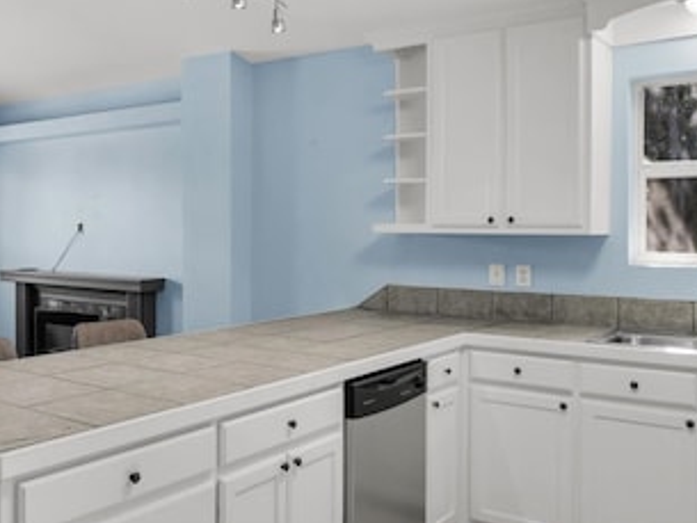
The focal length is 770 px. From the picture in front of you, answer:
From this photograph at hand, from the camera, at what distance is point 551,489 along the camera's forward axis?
11.1ft

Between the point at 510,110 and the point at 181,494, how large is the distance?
246cm

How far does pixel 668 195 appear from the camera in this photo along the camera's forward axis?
3.86m

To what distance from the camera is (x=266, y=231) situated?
466 centimetres

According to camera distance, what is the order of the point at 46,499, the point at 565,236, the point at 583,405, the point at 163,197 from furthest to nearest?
the point at 163,197
the point at 565,236
the point at 583,405
the point at 46,499

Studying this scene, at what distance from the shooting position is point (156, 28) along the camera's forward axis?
4399mm

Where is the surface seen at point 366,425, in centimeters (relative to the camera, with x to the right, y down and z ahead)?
(5, 58, 282)

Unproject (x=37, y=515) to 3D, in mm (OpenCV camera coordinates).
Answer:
(-665, 543, 1582)

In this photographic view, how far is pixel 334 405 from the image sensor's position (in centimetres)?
267

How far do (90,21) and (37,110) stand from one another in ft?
6.64

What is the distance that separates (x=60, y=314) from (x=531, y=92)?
4007 millimetres

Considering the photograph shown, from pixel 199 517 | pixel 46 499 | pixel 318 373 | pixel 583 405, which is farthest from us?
pixel 583 405

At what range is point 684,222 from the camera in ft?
12.5

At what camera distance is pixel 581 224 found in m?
3.61

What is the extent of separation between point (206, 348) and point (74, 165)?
3.68m

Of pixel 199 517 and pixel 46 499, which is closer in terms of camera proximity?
pixel 46 499

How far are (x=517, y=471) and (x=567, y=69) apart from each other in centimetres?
176

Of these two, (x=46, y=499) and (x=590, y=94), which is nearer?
(x=46, y=499)

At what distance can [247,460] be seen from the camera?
7.39 ft

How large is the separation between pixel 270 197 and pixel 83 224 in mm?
2141

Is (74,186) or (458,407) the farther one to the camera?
(74,186)

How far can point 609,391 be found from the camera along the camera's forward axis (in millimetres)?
3254

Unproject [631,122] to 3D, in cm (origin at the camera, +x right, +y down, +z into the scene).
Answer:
(128, -65, 383)
